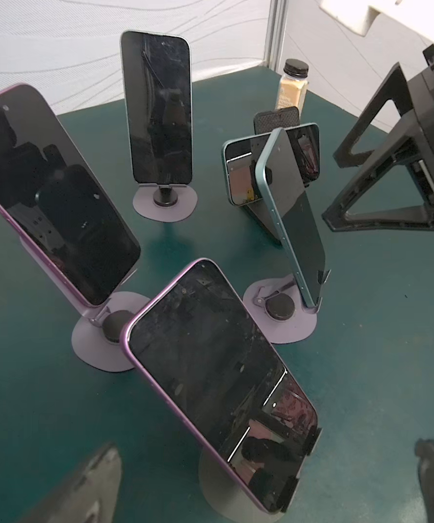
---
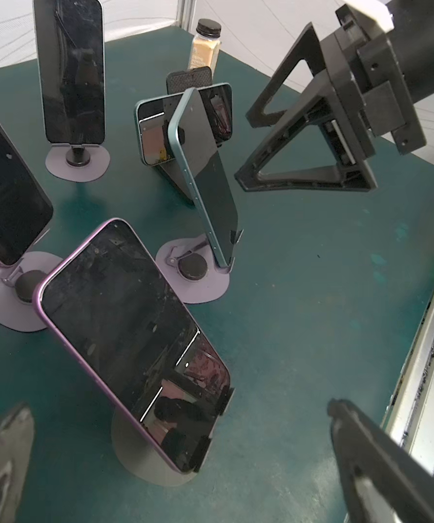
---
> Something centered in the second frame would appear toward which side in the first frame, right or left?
Right.
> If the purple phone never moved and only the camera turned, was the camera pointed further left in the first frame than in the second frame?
Yes.
